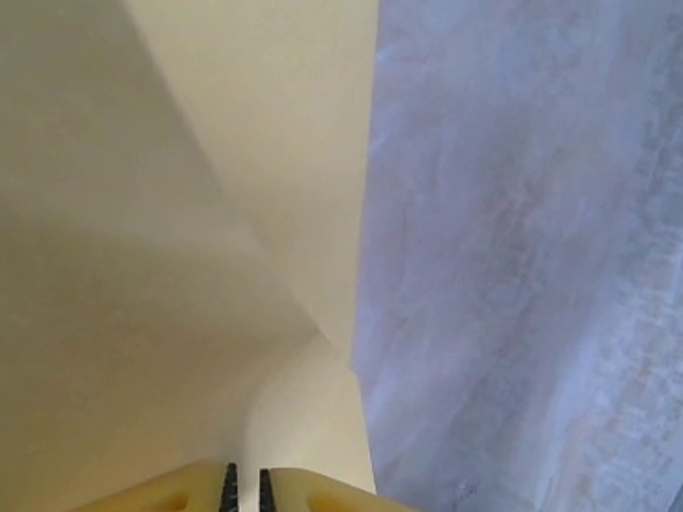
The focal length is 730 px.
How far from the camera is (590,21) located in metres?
0.17

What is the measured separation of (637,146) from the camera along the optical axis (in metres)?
0.22

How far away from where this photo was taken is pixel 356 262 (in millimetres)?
112

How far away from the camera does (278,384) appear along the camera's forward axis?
0.10m

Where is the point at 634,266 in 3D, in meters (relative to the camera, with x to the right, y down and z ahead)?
(0.096, 0.003, 0.256)

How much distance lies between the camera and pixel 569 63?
163mm

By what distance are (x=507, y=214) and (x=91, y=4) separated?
0.11m

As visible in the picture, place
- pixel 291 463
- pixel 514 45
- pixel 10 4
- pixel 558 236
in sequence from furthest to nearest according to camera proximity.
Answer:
pixel 558 236 → pixel 514 45 → pixel 291 463 → pixel 10 4

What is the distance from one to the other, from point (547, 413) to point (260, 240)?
0.15m

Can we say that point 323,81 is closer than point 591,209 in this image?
Yes

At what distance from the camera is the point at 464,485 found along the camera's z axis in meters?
0.18

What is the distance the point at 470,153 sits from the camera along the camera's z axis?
0.13 m

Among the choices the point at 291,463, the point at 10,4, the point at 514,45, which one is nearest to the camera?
the point at 10,4

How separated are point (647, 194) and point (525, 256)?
0.10 m

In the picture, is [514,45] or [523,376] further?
[523,376]

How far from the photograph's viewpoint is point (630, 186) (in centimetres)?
22.7

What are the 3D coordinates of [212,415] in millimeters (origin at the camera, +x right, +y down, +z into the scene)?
(-17, 20, 92)

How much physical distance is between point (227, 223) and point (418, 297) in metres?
0.06

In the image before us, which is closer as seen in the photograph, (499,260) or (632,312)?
(499,260)

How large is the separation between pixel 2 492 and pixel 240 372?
34 millimetres

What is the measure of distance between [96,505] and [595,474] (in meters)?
0.25

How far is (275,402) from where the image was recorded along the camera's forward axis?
0.10 meters

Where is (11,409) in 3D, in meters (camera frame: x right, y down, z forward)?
(-0.032, 0.015, 0.067)
